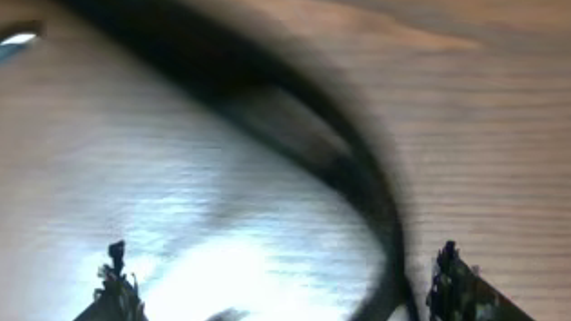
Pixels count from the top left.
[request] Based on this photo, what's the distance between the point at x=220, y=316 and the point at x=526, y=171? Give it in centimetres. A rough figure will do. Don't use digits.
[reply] thirteen centimetres
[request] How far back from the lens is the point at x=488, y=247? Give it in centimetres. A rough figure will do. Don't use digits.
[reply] twenty-two centimetres
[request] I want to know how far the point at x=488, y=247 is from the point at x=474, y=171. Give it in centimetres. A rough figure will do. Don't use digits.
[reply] three centimetres
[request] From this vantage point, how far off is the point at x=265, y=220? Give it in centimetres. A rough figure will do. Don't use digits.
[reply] twenty-three centimetres
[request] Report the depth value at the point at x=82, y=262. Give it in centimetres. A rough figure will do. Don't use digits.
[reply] twenty-three centimetres
